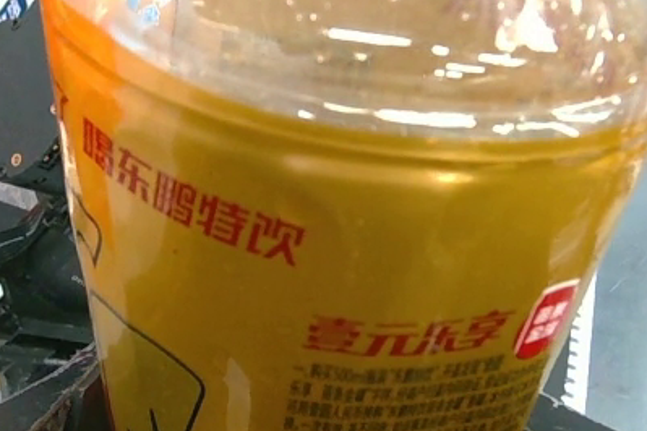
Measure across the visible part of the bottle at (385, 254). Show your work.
Actual span ≈ 5.6 cm
Edges: (80, 254), (600, 254)
Span in pixels = 600 − 80 = 520 px
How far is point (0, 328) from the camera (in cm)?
26.3
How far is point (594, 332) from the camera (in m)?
0.47
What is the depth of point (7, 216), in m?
0.27
